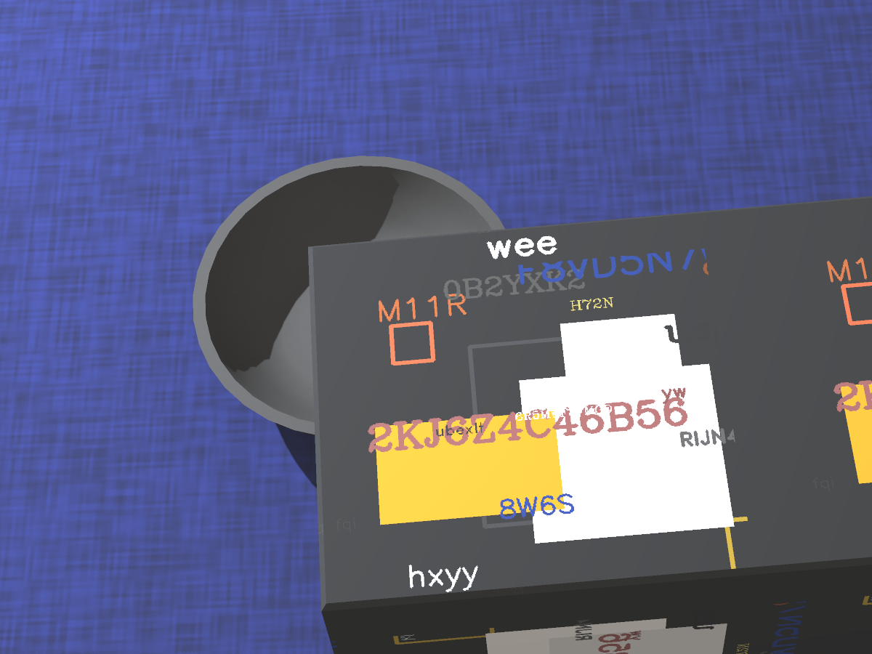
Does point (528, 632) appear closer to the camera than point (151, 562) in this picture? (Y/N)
Y
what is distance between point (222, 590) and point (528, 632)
7.1 in
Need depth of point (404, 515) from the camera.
11.1 in
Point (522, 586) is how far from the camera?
10.8 in
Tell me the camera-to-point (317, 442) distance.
11.3 in
